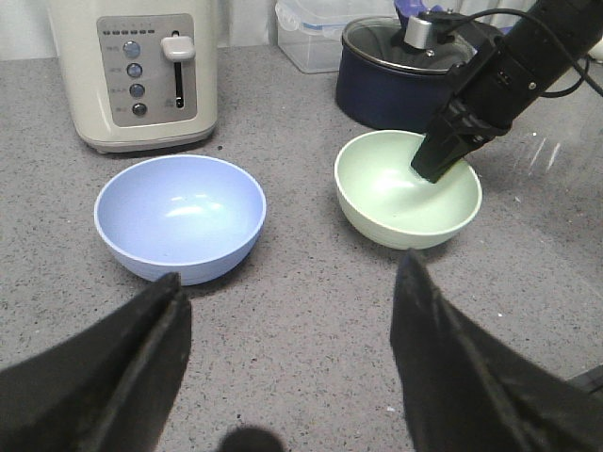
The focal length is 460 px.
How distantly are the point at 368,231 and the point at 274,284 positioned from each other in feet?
0.307

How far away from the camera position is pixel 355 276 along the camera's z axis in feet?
1.349

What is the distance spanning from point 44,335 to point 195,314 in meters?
0.106

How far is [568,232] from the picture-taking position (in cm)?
48.8

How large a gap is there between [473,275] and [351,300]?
0.402 feet

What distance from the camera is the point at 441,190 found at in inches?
18.26

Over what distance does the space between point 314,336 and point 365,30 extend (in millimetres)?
419

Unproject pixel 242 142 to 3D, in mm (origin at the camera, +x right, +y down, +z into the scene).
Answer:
(-71, -74, 548)

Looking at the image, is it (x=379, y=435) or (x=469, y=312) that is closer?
(x=379, y=435)

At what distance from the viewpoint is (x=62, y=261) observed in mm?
389

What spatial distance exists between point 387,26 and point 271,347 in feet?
1.521

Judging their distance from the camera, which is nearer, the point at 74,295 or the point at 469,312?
the point at 74,295

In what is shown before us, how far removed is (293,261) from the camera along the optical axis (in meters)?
0.417

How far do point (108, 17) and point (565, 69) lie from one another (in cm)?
37.5

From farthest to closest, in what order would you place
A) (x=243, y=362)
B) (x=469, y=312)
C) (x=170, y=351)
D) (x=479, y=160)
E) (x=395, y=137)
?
(x=479, y=160) > (x=395, y=137) > (x=469, y=312) > (x=243, y=362) > (x=170, y=351)

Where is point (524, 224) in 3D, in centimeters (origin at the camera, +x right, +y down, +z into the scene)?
(23.4, 2.1, 49.0)

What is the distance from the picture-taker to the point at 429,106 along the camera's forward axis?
57.6 cm

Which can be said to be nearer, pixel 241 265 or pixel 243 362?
pixel 243 362

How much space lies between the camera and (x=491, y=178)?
1.795 ft

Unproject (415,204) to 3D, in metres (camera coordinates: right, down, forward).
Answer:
(0.117, 0.000, 0.481)

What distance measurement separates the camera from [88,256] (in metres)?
0.396

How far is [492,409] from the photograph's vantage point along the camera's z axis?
73mm

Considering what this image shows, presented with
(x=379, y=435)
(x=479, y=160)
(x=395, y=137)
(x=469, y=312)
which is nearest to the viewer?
(x=379, y=435)
